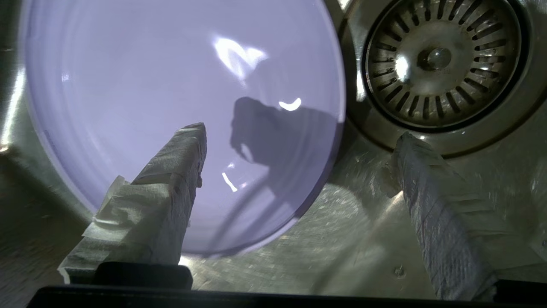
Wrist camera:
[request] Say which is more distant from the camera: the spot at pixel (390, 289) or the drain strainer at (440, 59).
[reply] spot at pixel (390, 289)
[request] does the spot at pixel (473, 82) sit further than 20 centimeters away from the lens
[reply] no
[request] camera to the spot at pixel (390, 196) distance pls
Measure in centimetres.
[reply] 19.2
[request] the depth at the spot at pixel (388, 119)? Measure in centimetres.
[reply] 16.8
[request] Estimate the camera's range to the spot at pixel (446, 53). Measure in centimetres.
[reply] 15.2
